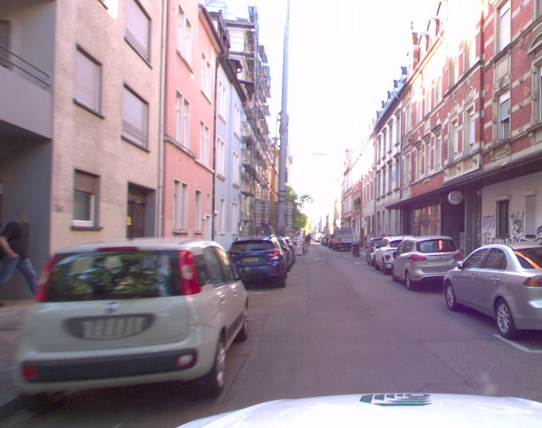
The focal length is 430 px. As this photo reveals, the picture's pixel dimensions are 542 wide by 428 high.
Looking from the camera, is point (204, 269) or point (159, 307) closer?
point (159, 307)

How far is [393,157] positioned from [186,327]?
31.6 m

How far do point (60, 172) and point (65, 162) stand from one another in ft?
0.93

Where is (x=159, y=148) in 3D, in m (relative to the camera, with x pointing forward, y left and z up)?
(16.55, 3.53, 2.21)

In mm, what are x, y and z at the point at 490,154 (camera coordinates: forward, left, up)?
(14677, -8180, 2279)

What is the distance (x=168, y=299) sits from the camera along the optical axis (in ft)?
13.6

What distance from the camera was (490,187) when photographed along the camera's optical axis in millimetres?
14893

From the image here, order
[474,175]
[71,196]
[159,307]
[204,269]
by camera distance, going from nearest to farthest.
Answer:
[159,307]
[204,269]
[71,196]
[474,175]

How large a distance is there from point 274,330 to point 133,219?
9.28 metres

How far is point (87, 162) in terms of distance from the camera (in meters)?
11.7

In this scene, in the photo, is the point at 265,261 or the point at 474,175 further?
the point at 474,175

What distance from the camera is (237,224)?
107 ft

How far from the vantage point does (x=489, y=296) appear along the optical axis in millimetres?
6591

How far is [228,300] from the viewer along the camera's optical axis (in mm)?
5073

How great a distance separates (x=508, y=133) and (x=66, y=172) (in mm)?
12773

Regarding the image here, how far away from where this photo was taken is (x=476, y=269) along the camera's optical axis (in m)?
7.12

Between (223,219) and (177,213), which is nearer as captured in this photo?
(177,213)

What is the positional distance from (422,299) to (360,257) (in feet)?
69.9

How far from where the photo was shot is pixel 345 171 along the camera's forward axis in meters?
73.2

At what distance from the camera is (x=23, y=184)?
33.8 feet

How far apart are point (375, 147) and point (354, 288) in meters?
35.0

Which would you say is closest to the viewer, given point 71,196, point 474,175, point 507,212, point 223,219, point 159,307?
point 159,307

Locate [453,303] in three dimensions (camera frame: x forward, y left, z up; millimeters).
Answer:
(8339, -3828, -1881)
